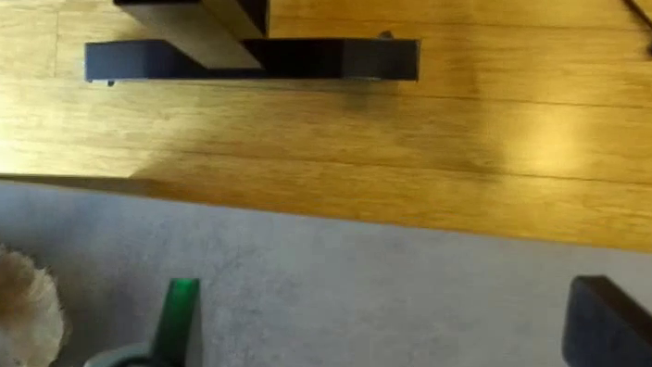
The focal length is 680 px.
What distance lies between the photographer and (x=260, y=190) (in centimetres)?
137.2

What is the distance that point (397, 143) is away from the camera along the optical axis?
1.35 metres

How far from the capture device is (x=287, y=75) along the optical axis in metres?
1.25

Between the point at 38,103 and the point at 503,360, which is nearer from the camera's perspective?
the point at 503,360

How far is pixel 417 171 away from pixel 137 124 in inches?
22.71

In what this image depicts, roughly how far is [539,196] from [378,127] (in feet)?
1.08

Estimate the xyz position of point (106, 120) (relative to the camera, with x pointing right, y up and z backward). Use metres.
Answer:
(-0.461, 0.131, -1.395)

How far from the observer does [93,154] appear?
1397 mm

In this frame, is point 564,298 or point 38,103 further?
point 38,103

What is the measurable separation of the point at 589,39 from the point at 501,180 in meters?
0.30

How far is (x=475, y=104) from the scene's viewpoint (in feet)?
4.41

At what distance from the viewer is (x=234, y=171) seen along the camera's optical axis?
1.38 metres

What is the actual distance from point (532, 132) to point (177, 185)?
70.1 centimetres

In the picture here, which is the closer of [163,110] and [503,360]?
[503,360]

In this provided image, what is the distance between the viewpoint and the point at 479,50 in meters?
1.34

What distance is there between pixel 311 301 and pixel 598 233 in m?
0.89

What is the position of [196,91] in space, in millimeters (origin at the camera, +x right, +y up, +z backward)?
(-265, 188, -1381)

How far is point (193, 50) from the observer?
1.01 metres

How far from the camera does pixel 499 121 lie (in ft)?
4.40

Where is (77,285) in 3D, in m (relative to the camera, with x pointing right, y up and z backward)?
(-0.235, -0.097, -0.619)

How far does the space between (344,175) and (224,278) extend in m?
0.77
